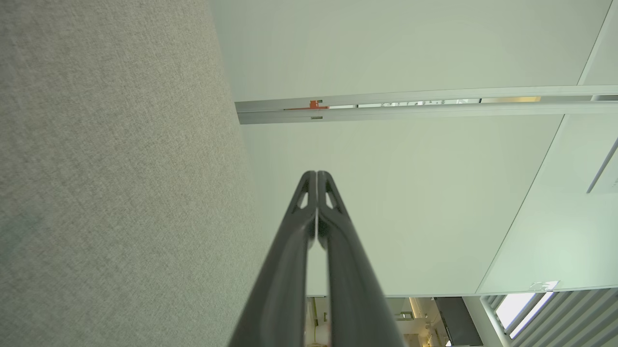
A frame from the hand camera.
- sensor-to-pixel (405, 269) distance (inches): 33.9
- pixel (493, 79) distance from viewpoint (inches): 20.6
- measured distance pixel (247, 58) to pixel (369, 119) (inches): 13.0
